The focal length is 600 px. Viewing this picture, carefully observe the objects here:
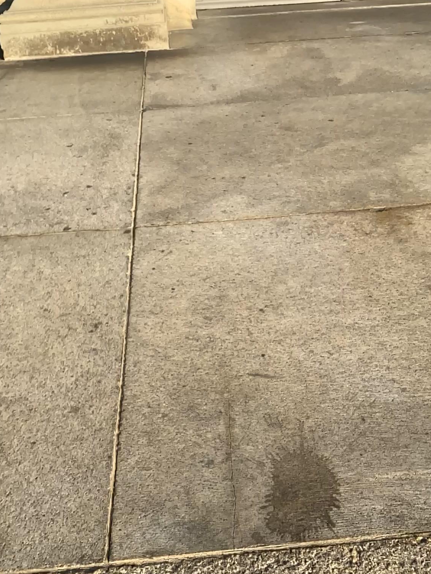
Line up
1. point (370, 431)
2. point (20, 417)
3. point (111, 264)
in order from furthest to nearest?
point (111, 264) → point (20, 417) → point (370, 431)

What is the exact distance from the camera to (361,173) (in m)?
2.63

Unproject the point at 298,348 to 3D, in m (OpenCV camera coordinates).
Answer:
(0.23, 0.17, 1.68)

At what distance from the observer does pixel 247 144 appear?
297 cm

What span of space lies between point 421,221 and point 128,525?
158 centimetres

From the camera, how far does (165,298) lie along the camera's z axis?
192 cm

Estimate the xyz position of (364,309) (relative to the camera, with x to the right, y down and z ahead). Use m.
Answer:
(0.45, 0.07, 1.82)

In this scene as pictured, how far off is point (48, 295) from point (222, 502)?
39.2 inches

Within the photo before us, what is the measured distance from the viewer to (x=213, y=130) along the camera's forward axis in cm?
316

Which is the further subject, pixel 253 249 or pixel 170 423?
pixel 253 249

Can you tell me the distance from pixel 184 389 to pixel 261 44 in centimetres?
394

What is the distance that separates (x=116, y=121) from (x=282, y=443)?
7.97ft

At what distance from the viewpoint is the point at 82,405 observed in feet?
5.04

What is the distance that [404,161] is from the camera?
271 centimetres

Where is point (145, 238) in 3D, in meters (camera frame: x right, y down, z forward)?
(-0.26, -0.18, 2.25)

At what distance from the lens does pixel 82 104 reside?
3640 mm

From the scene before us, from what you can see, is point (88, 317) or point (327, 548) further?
point (88, 317)

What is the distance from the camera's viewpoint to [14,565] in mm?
1169

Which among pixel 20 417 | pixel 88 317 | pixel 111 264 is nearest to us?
pixel 20 417

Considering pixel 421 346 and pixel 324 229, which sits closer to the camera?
pixel 421 346

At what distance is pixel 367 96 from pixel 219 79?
100 centimetres

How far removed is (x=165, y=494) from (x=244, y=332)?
59 cm

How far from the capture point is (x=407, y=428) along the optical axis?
55.7 inches
